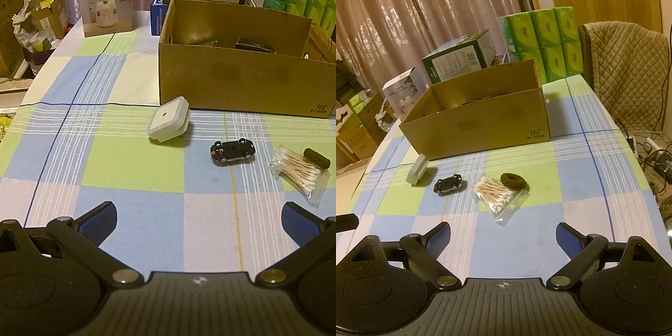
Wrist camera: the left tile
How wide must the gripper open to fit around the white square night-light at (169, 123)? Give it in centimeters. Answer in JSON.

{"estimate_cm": 7.3}

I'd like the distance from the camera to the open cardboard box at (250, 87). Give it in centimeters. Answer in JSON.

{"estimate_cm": 40.6}

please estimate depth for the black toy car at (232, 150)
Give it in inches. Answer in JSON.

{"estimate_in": 14.4}

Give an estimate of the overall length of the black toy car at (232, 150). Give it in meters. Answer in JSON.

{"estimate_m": 0.068}

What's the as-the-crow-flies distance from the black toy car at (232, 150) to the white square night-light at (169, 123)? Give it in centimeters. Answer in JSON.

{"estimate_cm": 10.0}

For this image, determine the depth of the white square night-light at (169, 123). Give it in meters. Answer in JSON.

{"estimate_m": 0.353}

